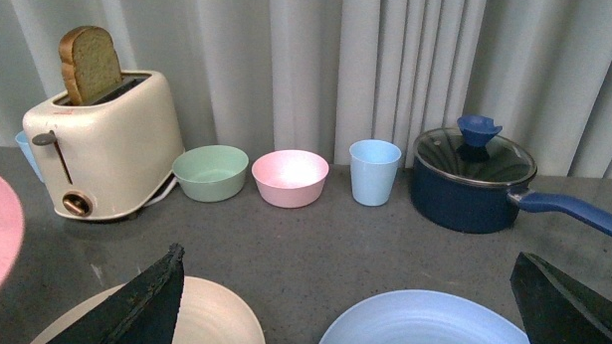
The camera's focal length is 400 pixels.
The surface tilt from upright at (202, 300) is 54 deg.
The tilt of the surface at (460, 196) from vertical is 5 deg.
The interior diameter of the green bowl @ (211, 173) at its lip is 4.5 inches.
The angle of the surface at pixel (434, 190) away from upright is 5 deg.
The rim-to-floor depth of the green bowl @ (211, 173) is 1.5 inches.
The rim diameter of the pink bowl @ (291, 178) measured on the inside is 4.1 inches.
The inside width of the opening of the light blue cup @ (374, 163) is 2.8 inches.
